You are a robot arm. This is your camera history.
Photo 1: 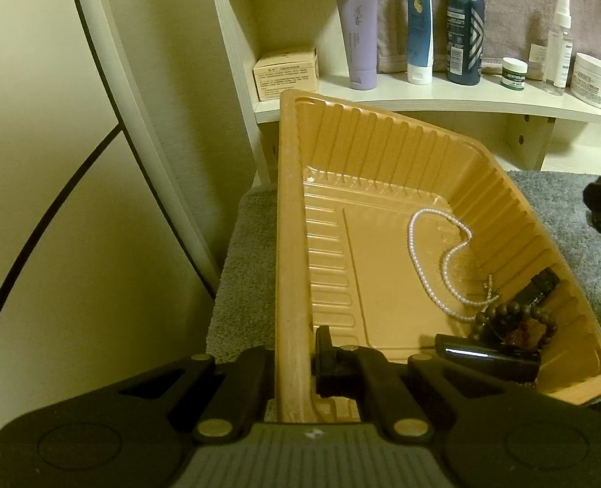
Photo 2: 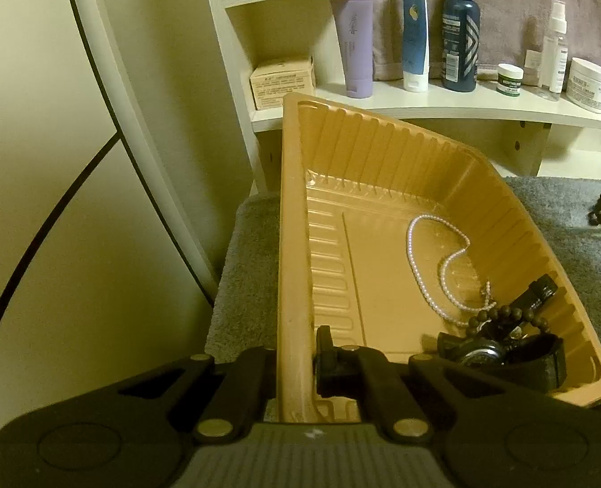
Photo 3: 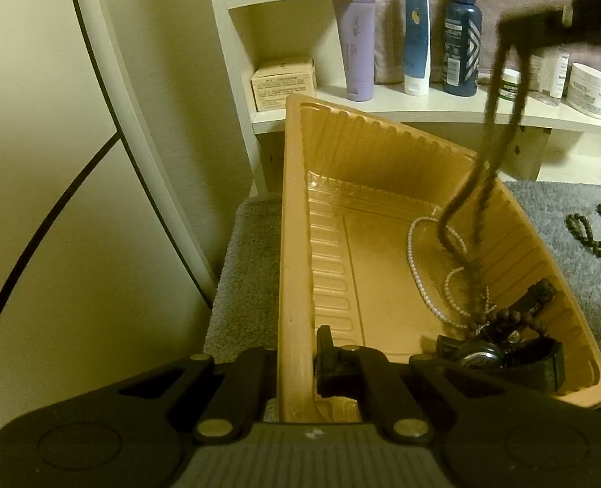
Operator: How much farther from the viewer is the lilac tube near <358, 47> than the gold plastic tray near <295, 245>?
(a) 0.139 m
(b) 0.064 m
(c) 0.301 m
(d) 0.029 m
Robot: (a)
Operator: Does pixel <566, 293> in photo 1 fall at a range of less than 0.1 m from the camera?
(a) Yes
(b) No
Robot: (b)
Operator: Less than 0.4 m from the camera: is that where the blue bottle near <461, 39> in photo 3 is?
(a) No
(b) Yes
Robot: (b)
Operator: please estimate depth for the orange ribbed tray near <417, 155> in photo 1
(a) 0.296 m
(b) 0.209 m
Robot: (a)
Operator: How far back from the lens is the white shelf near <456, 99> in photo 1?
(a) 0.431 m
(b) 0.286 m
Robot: (b)
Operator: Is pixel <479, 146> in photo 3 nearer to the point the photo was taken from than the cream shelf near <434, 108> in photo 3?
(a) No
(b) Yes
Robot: (a)
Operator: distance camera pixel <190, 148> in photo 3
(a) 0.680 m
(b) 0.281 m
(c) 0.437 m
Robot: (c)
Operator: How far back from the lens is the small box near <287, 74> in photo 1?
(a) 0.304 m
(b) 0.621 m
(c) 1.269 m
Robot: (a)
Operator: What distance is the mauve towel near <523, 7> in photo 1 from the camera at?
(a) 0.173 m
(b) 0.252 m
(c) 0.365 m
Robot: (b)
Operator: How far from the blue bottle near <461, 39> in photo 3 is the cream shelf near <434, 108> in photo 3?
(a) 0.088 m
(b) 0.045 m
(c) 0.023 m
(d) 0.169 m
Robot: (a)
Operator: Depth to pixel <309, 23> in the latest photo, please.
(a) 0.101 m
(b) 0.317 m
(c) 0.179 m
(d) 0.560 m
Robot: (b)
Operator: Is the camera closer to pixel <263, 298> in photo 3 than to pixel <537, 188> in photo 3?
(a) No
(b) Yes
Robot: (b)
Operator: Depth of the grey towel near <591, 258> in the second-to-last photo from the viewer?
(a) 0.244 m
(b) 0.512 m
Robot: (a)
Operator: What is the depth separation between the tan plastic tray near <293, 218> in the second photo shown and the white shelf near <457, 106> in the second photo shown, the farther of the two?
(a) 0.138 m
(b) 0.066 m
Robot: (a)
